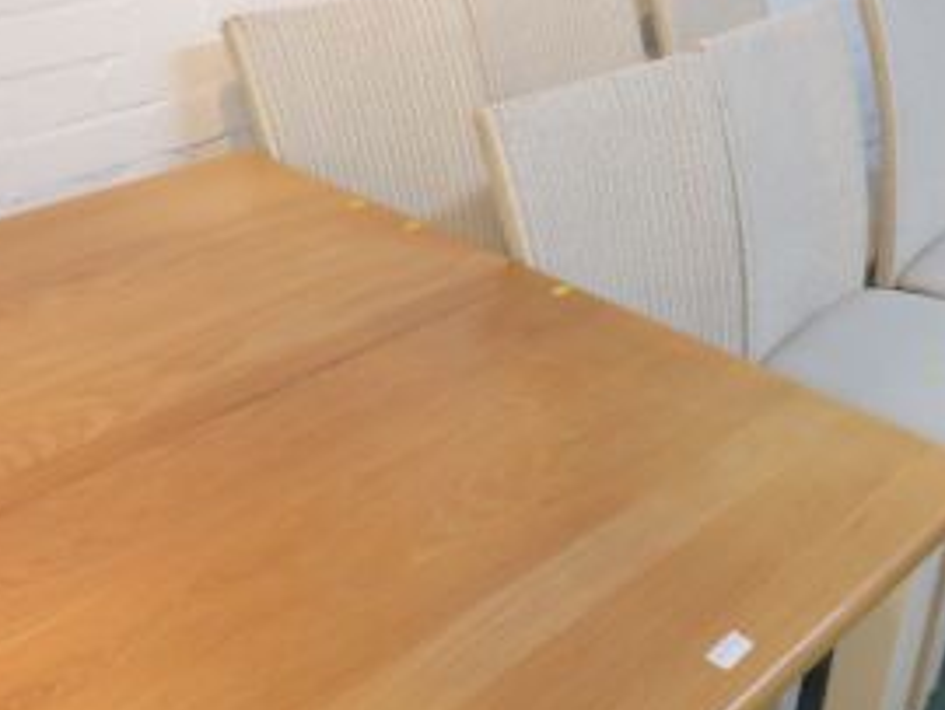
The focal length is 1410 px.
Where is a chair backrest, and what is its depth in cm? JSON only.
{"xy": [796, 166], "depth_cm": 216.9}
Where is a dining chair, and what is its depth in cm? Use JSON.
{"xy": [866, 323], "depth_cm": 229.3}
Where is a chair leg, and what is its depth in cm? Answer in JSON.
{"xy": [939, 617], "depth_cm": 215.6}
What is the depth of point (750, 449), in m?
1.482
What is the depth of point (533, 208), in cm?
180.9
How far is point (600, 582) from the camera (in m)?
1.331
